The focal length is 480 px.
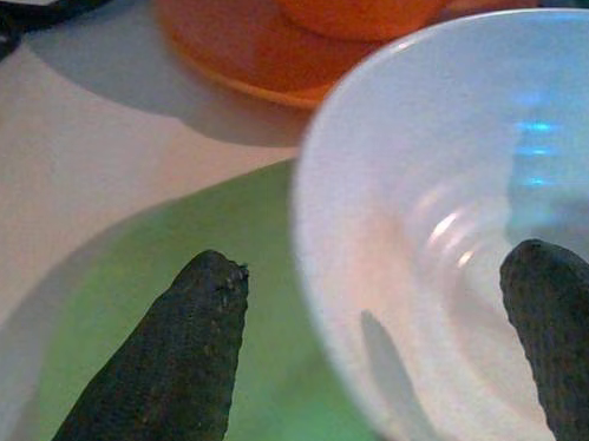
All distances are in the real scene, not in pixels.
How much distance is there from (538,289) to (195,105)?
190 millimetres

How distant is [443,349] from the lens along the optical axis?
0.136 metres

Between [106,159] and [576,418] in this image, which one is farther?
[106,159]

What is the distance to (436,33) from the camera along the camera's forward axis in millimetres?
136

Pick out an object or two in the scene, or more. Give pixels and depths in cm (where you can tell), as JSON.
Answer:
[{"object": "green plate", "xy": [124, 291]}, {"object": "bowl", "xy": [477, 185], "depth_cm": 16.0}]

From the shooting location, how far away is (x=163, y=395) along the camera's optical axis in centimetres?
6.4

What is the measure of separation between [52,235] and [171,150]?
61 mm

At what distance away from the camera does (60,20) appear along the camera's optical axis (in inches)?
11.26

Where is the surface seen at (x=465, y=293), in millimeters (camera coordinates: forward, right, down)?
(148, 54, 23)

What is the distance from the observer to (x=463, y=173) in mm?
157

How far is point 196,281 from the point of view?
8.7cm

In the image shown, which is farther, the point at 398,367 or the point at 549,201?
the point at 549,201

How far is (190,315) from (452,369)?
8.8 centimetres

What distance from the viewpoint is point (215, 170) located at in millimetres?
211

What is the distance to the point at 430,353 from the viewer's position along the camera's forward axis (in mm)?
135

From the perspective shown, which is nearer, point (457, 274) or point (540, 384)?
point (540, 384)

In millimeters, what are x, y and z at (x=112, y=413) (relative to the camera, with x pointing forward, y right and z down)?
(62, -23, 25)

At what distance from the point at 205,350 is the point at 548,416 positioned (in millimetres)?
61
